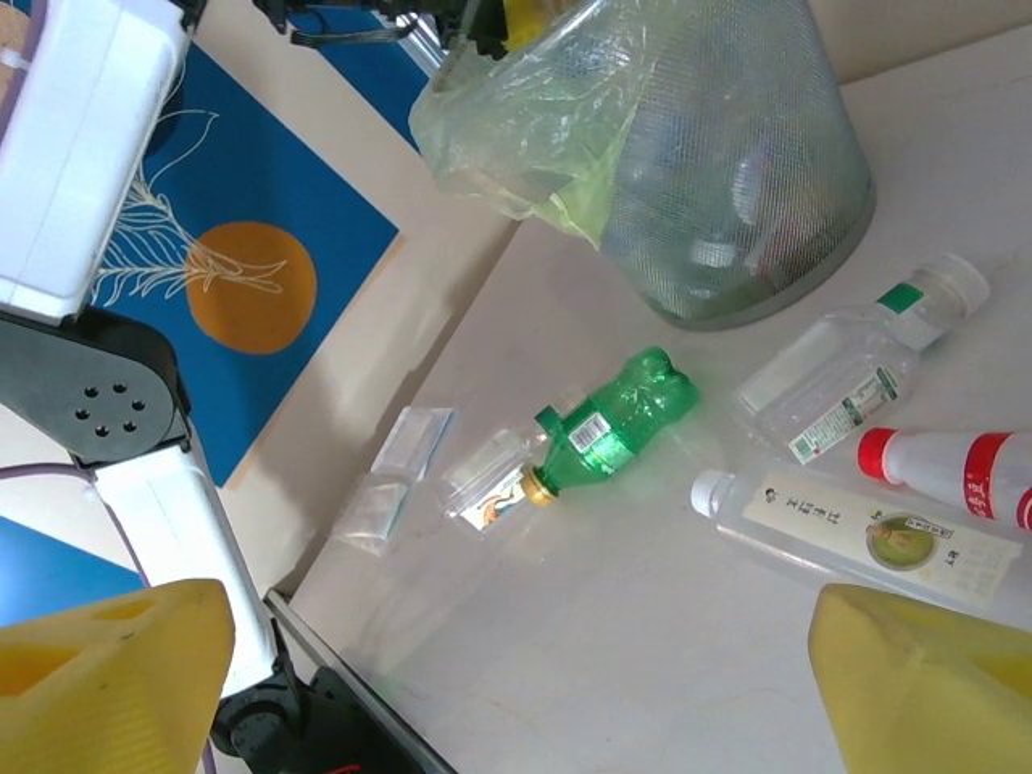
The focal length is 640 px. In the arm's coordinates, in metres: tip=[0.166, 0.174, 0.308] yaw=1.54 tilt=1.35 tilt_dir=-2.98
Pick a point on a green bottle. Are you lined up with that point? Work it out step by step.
Green bottle: pixel (607, 431)
Spot straight below the gripper: below the image
Offset right in the image ≈ -0.121 m
Offset up in the image ≈ 0.288 m
Image right, in the arm's axes = (cos(yaw), sin(yaw)) = (cos(1.54), sin(1.54)) = (0.031, 1.000)
Image up, in the arm's axes = (-sin(yaw), cos(yaw)) = (-1.000, 0.031)
Move = offset right * image right + offset up * image up = -0.121 * (0.031, 1.000) + 0.288 * (-1.000, 0.031) = (-0.292, -0.112) m
Goal = tip + move = (0.166, 0.174) + (-0.292, -0.112) = (-0.126, 0.062) m
Length of the move = sqrt((-0.292)^2 + (-0.112)^2) = 0.313 m
Lined up (within 0.02 m)? 0.313 >= 0.02, so no
